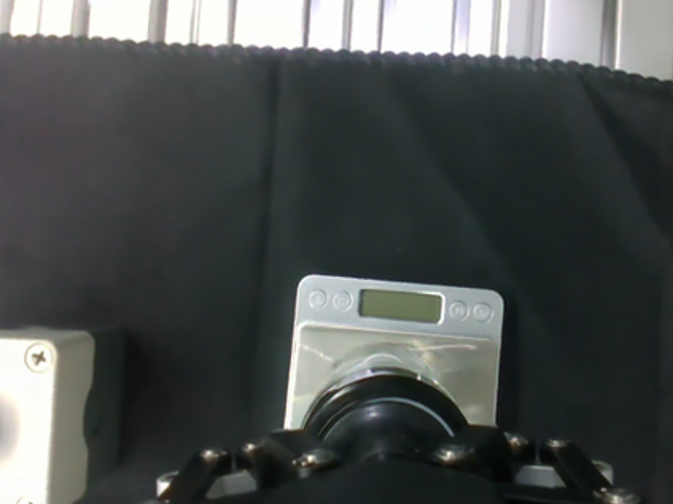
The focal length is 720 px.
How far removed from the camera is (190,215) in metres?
0.384

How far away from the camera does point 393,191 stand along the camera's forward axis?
0.377 metres

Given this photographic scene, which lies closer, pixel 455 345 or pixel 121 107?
pixel 455 345

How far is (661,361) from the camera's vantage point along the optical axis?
366mm

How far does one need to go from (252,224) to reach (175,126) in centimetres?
6.6

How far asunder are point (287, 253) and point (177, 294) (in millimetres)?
60

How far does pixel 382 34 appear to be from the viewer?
383mm

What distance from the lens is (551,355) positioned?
36.9 centimetres

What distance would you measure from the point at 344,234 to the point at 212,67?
0.113 meters

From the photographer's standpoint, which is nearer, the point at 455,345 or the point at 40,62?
the point at 455,345

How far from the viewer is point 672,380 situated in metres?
0.365

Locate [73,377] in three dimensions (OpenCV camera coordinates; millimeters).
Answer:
(-110, 53, 315)

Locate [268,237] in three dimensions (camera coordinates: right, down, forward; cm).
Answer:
(-3.6, -0.8, 38.1)

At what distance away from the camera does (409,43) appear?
38.2cm

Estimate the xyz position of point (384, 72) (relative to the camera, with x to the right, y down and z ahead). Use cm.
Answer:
(2.5, -9.6, 38.0)

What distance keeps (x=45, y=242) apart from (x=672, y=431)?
0.340m

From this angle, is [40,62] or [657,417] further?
[40,62]

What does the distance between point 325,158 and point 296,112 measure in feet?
0.095

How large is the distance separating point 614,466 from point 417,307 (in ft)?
0.433

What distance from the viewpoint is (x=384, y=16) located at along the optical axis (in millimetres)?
383

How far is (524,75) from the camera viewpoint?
374 millimetres
